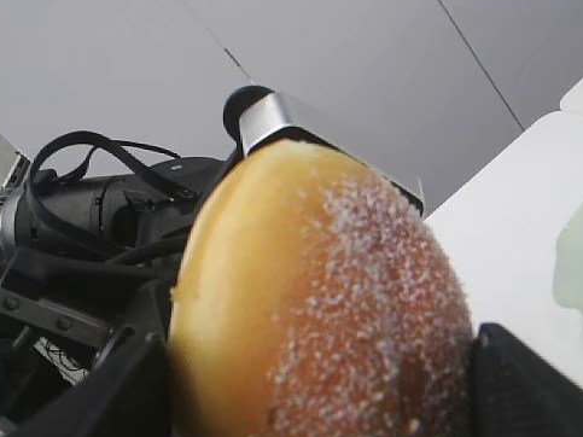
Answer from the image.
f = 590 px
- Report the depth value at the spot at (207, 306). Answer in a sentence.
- Seen from the camera, the spot at (207, 306) lies at a depth of 4in.
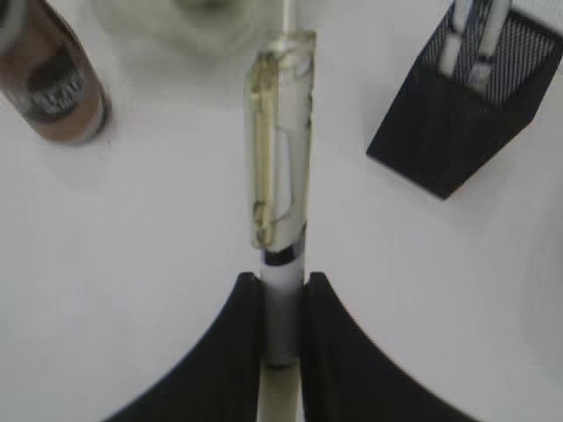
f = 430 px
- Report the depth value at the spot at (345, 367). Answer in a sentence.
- Seen from the camera, the spot at (345, 367) lies at a depth of 3in.
